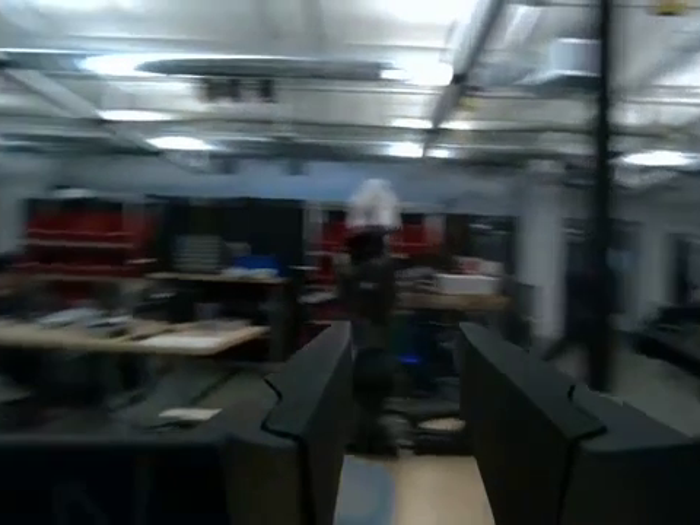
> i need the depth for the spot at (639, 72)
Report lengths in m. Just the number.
3.474
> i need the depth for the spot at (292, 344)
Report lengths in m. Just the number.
3.945
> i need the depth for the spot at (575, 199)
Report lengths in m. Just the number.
4.770
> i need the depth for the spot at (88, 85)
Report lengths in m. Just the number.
4.186
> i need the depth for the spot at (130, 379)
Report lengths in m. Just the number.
2.645
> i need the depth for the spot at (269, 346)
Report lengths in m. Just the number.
3.985
